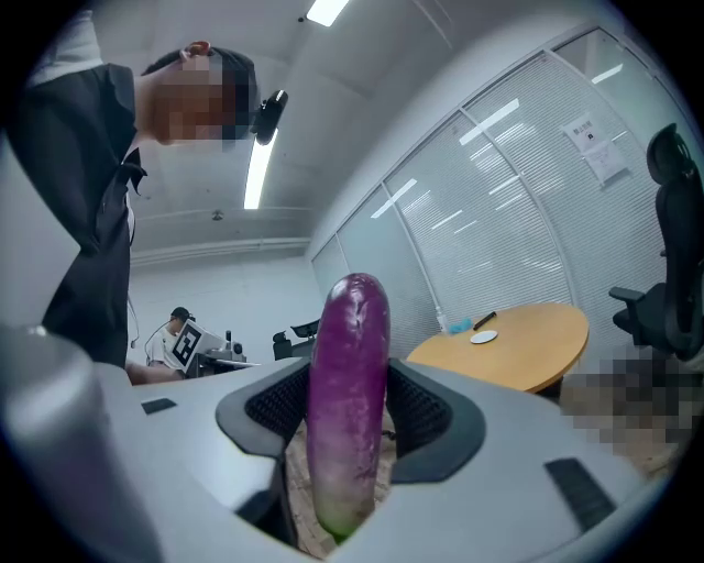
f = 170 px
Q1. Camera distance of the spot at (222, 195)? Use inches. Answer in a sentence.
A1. The camera sees the spot at (222, 195) at a depth of 90.2 inches.

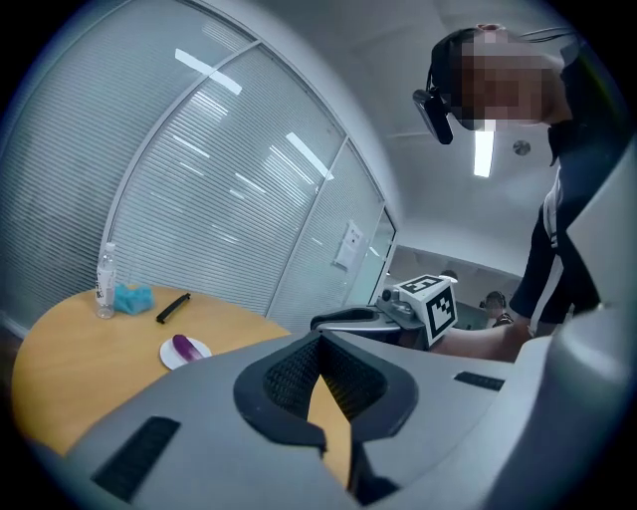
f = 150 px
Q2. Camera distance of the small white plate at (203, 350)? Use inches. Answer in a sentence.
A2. The camera sees the small white plate at (203, 350) at a depth of 14.6 inches.

